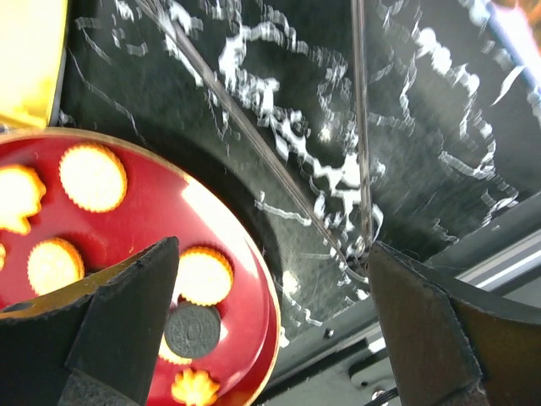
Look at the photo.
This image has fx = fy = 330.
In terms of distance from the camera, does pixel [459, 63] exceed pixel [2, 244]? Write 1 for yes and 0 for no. 0
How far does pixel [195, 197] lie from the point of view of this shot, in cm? 25.0 cm
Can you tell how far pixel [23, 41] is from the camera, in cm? 22.0 cm
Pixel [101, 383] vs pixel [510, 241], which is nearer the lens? pixel [101, 383]
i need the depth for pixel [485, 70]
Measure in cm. 20.7 cm
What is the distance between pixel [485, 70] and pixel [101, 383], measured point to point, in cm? 25.4 cm
